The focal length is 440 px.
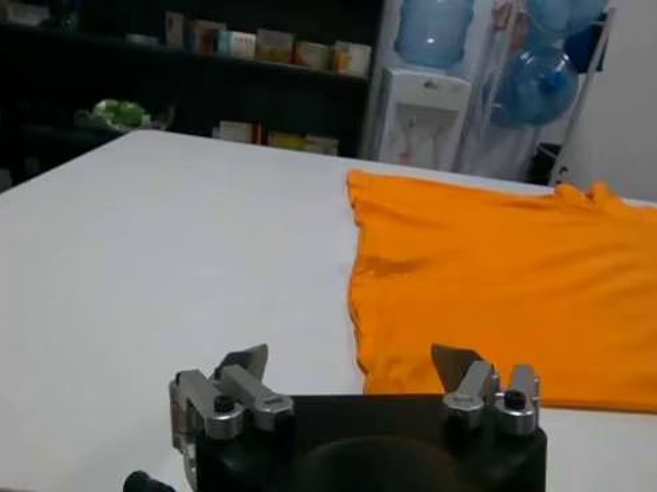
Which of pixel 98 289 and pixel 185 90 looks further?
pixel 185 90

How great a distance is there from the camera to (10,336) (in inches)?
10.27

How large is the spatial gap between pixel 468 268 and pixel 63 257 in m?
0.349

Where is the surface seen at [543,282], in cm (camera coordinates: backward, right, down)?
(-40.4, 20.0, 3.4)

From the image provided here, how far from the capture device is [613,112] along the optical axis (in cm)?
198.7

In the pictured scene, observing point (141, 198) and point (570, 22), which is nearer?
point (141, 198)

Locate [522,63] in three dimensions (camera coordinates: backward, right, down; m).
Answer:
(-1.619, 0.721, -0.677)

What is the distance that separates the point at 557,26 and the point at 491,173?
0.730 m

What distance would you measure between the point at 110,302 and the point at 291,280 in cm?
13.2

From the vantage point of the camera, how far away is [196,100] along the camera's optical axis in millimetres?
1971

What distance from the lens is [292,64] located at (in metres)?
1.725

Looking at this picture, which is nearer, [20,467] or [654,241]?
[20,467]

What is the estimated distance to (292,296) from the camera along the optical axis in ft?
1.107

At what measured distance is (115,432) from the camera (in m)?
0.210

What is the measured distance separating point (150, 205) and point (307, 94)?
162.6 cm

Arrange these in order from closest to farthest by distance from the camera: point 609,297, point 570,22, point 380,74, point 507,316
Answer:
point 507,316 → point 609,297 → point 570,22 → point 380,74

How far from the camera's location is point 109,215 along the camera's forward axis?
16.68 inches

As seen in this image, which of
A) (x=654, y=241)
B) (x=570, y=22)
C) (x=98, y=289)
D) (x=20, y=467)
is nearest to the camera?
(x=20, y=467)

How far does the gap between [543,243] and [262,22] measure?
174.3cm

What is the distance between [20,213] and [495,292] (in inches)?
17.03

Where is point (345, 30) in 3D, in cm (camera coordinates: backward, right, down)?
(-187.0, 7.4, -91.7)

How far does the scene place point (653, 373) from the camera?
0.297 metres

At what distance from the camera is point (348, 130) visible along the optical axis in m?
2.006
